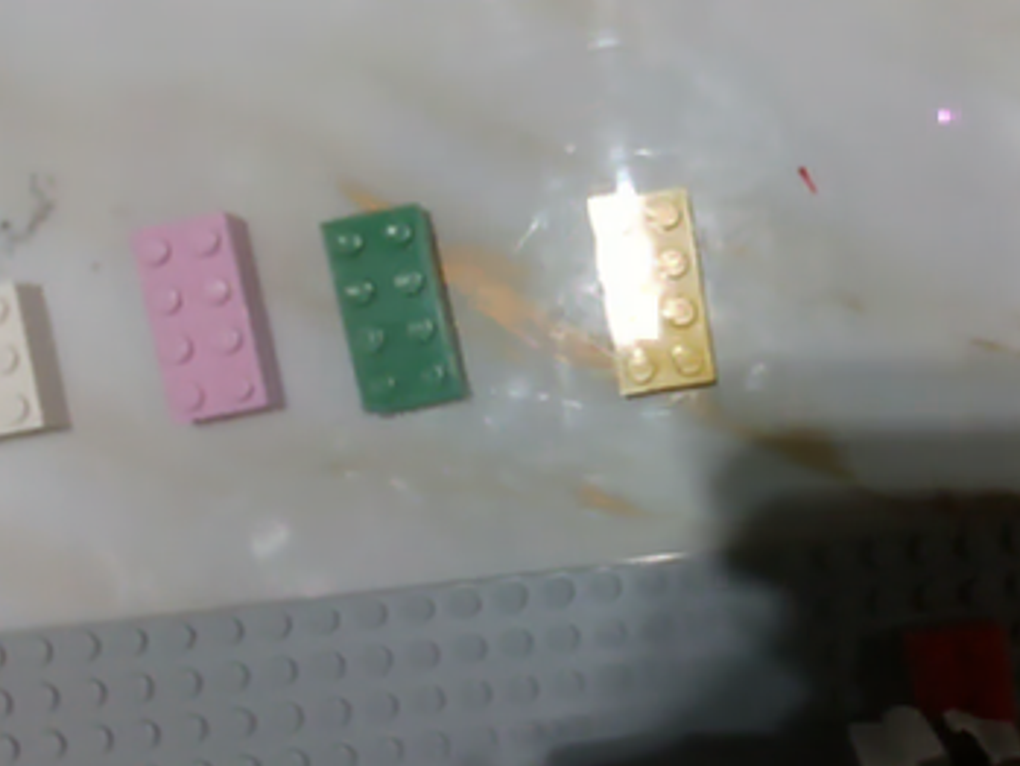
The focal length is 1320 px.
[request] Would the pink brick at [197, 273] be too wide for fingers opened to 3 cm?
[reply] No
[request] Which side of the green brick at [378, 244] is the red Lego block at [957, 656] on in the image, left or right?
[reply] right
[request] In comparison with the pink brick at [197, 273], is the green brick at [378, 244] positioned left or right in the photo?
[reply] right
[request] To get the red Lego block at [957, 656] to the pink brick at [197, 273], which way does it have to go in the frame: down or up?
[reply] up
